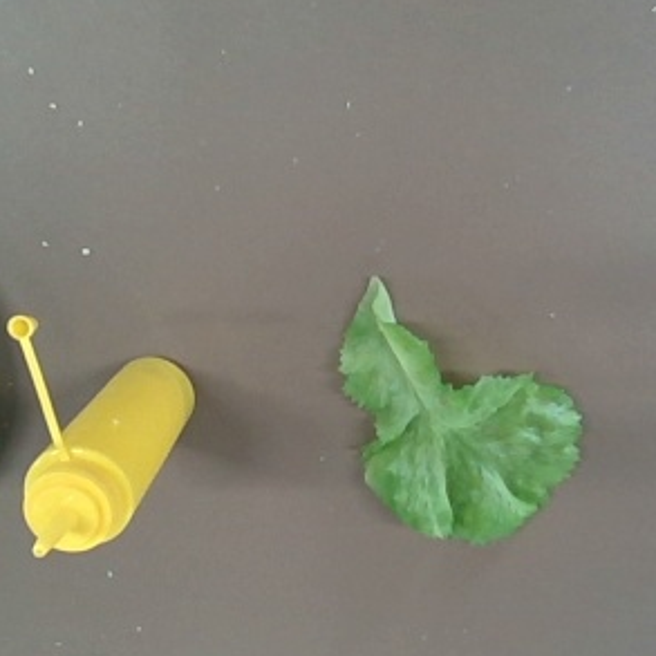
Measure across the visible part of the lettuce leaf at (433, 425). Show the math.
True span: about 14.5 cm
Edges: (340, 369), (549, 496)
Span in pixels = sqrt((549 - 340)^2 + (496 - 369)^2) = 245 px
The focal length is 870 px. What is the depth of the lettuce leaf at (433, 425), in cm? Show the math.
Depth = focal length * true span / span in pixels = 870 * 14.5 / 245 = 51.5 cm
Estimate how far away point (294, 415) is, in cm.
50.7
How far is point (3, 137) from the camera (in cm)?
45.9
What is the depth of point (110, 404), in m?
0.422
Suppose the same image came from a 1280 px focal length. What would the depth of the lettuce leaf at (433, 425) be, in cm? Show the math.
Depth = focal length * true span / span in pixels = 1280 * 14.5 / 245 = 75.8 cm
